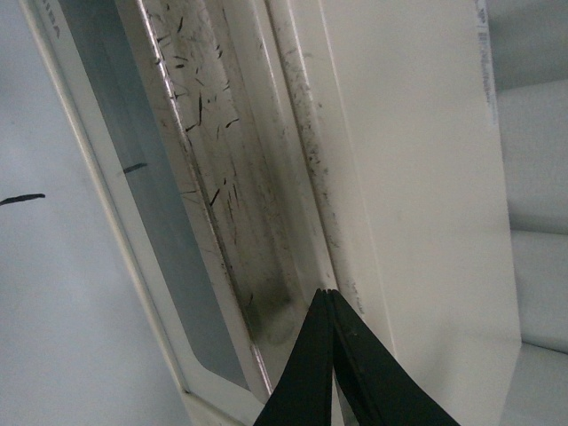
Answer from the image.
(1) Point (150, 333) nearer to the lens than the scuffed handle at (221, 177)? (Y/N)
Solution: N
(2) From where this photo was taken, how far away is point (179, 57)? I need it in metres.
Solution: roughly 0.09 metres
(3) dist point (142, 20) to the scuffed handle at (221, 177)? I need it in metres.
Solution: roughly 0.04 metres
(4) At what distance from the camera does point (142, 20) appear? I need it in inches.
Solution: roughly 3 inches
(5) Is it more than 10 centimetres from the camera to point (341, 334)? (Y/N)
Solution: N
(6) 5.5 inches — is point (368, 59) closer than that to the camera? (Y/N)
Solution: Y
